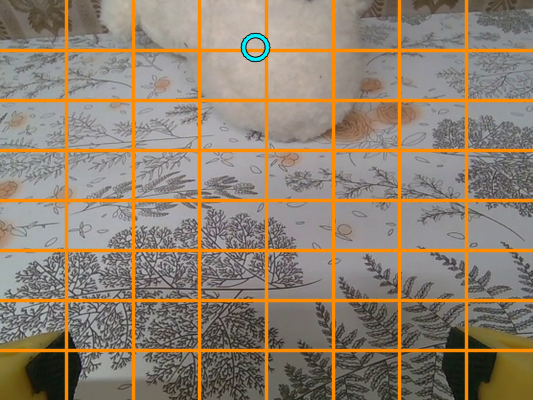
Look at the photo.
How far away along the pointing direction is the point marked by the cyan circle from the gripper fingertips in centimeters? 14.6 centimeters
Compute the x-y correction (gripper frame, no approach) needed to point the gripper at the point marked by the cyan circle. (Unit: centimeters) 0.1 centimeters to the left; 6.4 centimeters up
